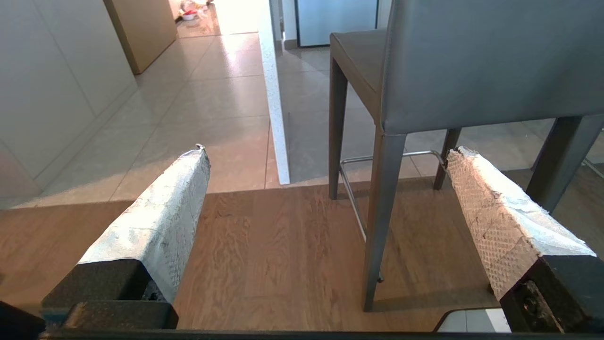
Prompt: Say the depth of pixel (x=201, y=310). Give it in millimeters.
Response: Maybe 814 millimeters.

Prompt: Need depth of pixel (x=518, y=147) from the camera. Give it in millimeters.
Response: It's 1251 millimeters away.

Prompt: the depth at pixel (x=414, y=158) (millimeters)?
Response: Looks like 1247 millimeters.

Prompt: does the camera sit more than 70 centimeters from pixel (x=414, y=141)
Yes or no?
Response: yes

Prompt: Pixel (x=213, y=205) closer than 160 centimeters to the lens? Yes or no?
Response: yes

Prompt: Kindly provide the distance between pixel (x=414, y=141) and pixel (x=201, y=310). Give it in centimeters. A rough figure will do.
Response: About 105 centimeters apart.

